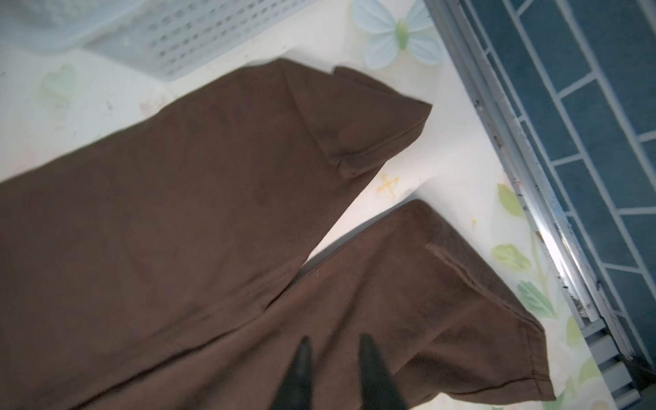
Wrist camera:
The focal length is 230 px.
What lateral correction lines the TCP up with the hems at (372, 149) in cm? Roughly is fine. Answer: 4 right
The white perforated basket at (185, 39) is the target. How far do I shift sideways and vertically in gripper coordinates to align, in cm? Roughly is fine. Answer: 12 left, 12 up
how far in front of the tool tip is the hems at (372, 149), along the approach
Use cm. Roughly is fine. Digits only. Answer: 18
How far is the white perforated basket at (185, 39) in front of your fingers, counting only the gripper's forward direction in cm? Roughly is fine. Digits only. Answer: 18
